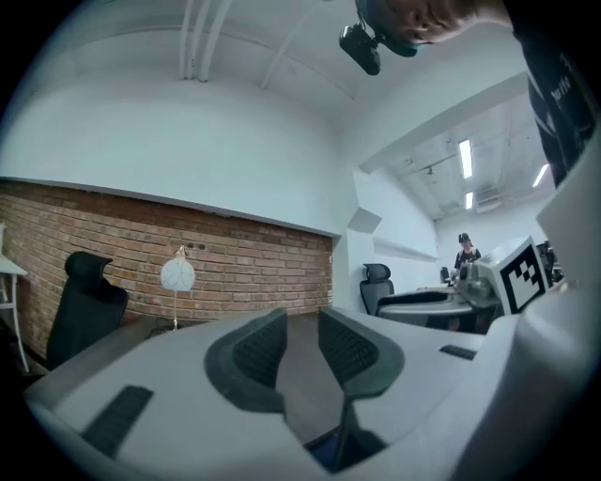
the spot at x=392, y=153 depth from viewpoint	1.07 m
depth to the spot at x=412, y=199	2.83 m
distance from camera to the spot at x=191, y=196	0.66 m
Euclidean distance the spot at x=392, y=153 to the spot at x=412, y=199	2.54 m
